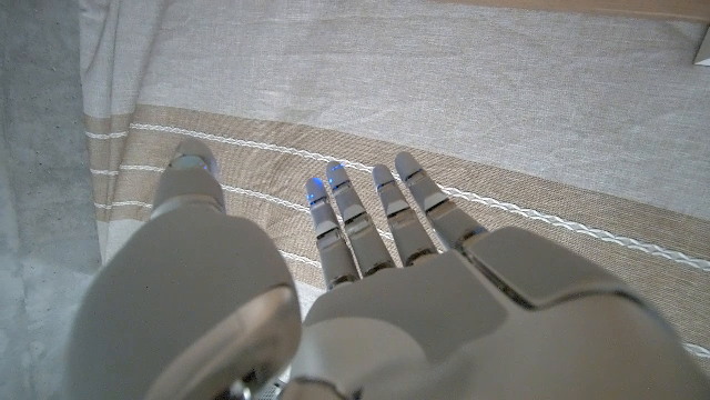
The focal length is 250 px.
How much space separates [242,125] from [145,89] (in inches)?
12.84

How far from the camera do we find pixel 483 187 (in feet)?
1.35

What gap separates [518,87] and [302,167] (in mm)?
401

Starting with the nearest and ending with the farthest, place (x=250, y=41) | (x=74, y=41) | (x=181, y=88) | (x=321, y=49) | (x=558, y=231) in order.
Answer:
(x=558, y=231)
(x=321, y=49)
(x=250, y=41)
(x=181, y=88)
(x=74, y=41)

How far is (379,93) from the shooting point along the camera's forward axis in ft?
1.50

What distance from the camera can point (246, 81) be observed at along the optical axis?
1.817ft

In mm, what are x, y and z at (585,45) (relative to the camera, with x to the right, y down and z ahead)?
(332, -208, 348)

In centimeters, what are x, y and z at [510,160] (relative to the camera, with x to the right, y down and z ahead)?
(25.8, -6.6, 39.4)

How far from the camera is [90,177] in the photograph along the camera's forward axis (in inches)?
32.21

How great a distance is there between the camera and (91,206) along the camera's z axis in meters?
0.84

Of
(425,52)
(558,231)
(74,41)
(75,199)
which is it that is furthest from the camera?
(75,199)

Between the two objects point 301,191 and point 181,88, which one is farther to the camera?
point 181,88

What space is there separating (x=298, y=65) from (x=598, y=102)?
0.50 m

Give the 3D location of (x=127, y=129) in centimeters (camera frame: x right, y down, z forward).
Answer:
(-64.7, -20.4, 71.7)

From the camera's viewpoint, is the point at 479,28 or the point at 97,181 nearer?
the point at 479,28

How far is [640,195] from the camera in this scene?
1.122 ft

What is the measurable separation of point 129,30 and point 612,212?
1.11 meters

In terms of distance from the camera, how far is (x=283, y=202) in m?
0.56

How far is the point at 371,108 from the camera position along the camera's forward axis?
464 millimetres

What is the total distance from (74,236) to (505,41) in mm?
1286

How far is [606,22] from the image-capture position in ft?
1.11

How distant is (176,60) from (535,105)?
2.527 ft

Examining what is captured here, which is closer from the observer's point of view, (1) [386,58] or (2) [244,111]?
(1) [386,58]
